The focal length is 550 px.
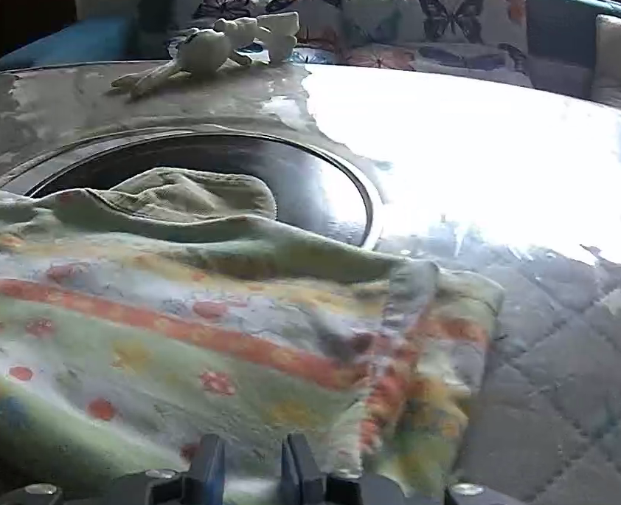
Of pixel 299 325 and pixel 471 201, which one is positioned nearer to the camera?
pixel 299 325

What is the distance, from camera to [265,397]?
184 millimetres

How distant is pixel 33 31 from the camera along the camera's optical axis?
220.4 centimetres

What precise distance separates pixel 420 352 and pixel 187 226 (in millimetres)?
135

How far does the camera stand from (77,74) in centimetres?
61.6

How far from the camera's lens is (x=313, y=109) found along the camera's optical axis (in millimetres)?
478

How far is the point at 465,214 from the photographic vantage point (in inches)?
12.85

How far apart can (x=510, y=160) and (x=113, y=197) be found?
287mm

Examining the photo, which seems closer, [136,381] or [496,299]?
[136,381]

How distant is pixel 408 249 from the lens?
0.960 ft

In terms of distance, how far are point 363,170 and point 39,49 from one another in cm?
139.5

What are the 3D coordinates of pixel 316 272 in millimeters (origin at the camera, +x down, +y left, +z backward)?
(9, -3, -244)

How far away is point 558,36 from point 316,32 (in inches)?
31.87

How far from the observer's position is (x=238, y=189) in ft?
1.058

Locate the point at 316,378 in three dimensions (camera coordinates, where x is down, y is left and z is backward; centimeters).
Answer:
(4.4, -0.2, -19.1)

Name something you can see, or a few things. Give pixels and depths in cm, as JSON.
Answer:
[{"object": "cloth", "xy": [164, 339], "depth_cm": 20.2}]

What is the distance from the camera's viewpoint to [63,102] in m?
0.517

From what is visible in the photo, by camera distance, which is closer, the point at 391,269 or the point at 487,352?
the point at 487,352
